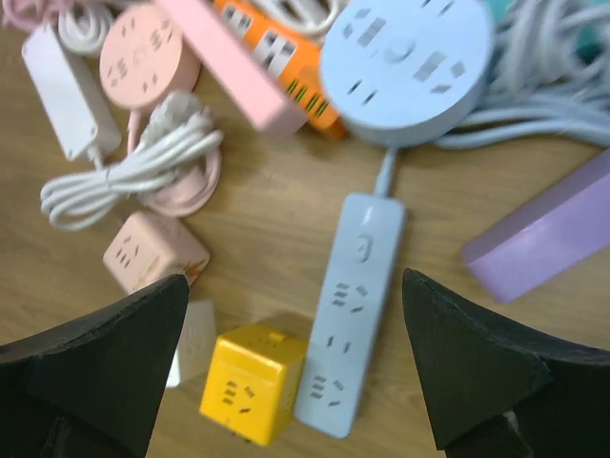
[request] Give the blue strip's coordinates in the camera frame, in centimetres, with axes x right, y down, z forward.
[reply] [3.2, 5.5, 26.5]
